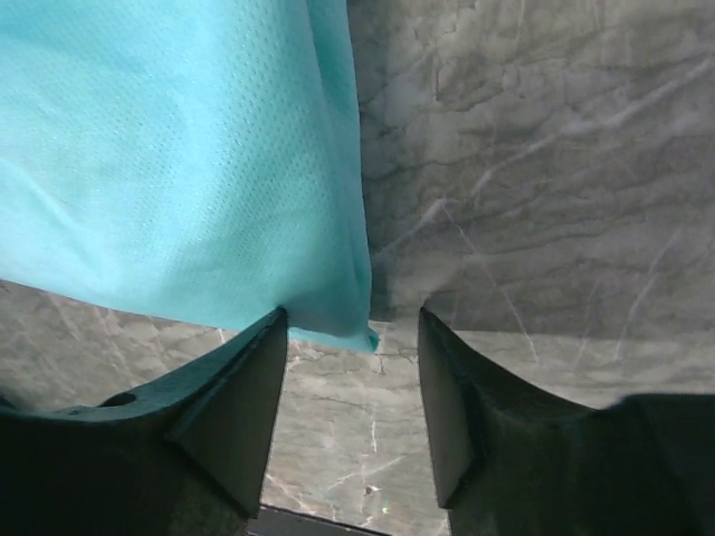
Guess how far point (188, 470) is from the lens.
6.9 centimetres.

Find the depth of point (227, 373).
9.1 centimetres.

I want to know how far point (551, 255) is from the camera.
11.9 centimetres.

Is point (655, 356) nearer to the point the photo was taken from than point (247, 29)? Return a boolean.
False

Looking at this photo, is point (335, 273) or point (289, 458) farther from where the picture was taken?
Point (289, 458).

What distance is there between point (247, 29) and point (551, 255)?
9.2 centimetres.

